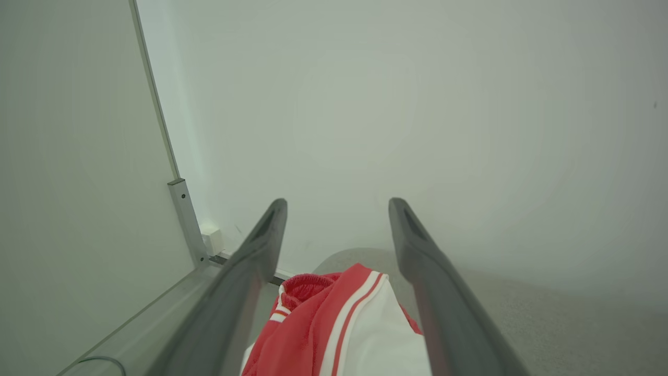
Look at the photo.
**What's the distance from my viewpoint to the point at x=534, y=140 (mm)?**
It's roughly 414 mm from the lens.

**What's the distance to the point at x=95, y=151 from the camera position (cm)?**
Its depth is about 52.9 cm.

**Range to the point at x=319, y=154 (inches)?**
It's roughly 23.3 in from the lens.

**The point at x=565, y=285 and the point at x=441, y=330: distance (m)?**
0.588 m or so.

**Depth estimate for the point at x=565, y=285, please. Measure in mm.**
460 mm.

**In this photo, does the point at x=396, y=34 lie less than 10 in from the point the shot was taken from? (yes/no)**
No.

